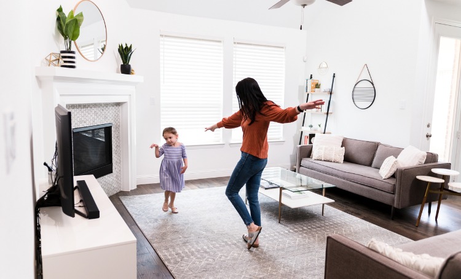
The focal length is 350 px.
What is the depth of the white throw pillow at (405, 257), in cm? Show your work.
Opposite edges: (367, 246), (442, 267)
Actual size ≈ 34.9 cm
Size in the image = √((442 - 367)² + (267 - 246)²) = 78 px
Distance from the camera = focal length × actual size / size in the image = 350 × 34.9 / 78 = 156.6 cm
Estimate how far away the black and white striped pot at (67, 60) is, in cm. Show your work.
Opposite edges: (68, 50), (68, 67)
Actual size ≈ 16.7 cm
Size in the image = 67 - 50 = 17 px
Distance from the camera = focal length × actual size / size in the image = 350 × 16.7 / 17 = 343.8 cm
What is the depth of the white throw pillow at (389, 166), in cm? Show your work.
Opposite edges: (395, 157), (382, 178)
Actual size ≈ 28.6 cm
Size in the image = √((395 - 382)² + (178 - 157)²) = 25 px
Distance from the camera = focal length × actual size / size in the image = 350 × 28.6 / 25 = 400.4 cm
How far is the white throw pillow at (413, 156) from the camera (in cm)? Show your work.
Opposite edges: (396, 158), (426, 158)
Actual size ≈ 34.1 cm
Size in the image = 426 - 396 = 30 px
Distance from the camera = focal length × actual size / size in the image = 350 × 34.1 / 30 = 397.8 cm
